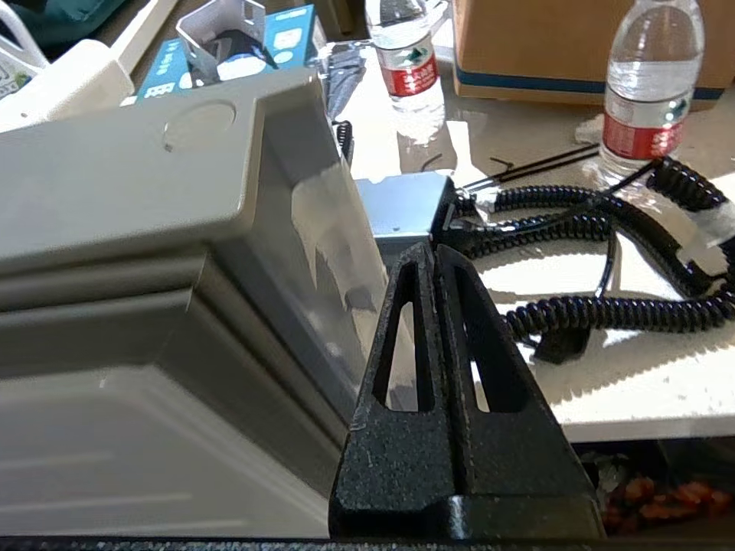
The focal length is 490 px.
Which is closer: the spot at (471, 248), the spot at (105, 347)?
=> The spot at (105, 347)
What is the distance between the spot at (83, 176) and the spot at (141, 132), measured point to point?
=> About 1.9 centimetres
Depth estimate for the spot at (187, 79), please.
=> About 66.0 centimetres
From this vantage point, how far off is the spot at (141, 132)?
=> About 13.6 centimetres
